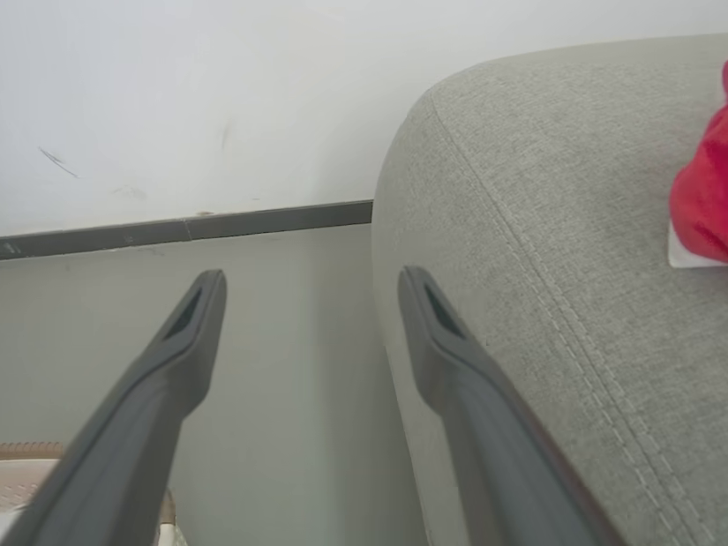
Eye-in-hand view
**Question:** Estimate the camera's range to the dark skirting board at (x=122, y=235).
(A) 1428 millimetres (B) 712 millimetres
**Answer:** B

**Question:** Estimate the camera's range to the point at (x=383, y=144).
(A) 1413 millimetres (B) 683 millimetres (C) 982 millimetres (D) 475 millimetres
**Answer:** B

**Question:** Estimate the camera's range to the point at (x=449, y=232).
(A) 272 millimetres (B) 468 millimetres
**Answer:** A

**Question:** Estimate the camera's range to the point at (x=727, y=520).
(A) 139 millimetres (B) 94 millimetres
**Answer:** A

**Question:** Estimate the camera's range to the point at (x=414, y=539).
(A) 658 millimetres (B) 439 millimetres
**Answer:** B

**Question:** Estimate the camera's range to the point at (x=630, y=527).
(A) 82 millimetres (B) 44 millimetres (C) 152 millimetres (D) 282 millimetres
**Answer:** C

